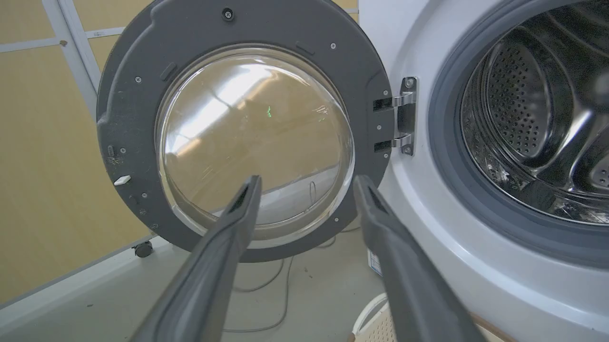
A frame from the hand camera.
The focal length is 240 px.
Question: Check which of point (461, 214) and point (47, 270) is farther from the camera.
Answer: Point (47, 270).

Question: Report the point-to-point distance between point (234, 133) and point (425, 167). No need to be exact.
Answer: Around 13 inches.

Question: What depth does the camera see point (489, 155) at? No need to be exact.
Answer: Around 24 inches.

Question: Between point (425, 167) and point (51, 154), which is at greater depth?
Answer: Point (51, 154).

